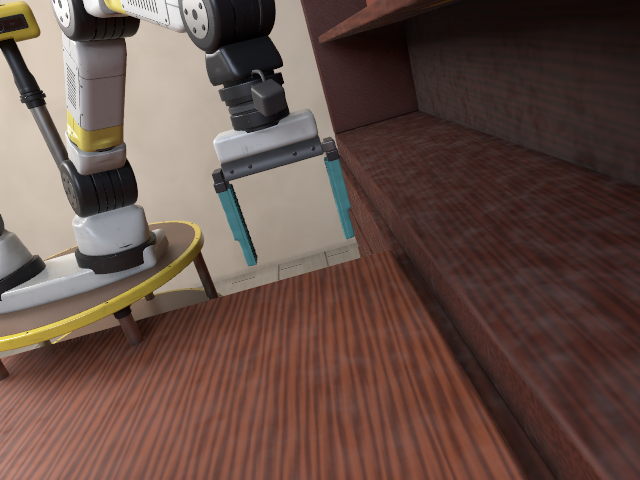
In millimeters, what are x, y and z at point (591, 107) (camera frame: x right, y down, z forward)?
(539, -263, 936)

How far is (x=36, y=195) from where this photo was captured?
2.891 m

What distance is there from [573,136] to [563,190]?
0.166 metres

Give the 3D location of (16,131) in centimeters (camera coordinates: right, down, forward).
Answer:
(-177.2, -63.3, 275.2)

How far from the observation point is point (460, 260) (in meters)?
0.790

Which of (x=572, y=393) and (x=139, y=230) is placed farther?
(x=139, y=230)

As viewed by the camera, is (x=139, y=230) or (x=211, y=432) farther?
(x=139, y=230)

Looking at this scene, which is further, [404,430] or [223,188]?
[404,430]

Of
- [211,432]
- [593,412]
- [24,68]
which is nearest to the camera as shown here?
[593,412]

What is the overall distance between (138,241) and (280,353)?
0.420 meters

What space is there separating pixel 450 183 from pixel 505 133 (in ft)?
1.106

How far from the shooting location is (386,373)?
686mm

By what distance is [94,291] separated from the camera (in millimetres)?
981

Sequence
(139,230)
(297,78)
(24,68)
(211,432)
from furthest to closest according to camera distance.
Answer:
(297,78), (24,68), (139,230), (211,432)

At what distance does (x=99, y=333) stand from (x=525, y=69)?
1183 mm

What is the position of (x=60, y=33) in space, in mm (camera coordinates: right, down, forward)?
(-1427, -1136, 2593)

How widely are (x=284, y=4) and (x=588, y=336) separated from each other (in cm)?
258.1

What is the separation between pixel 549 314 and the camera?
0.599 m

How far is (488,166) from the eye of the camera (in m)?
1.201

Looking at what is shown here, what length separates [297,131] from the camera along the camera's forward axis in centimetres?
50.1

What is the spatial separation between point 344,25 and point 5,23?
0.778m

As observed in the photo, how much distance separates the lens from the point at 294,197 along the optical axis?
119.30 inches

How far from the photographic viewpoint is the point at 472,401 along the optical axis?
0.594m
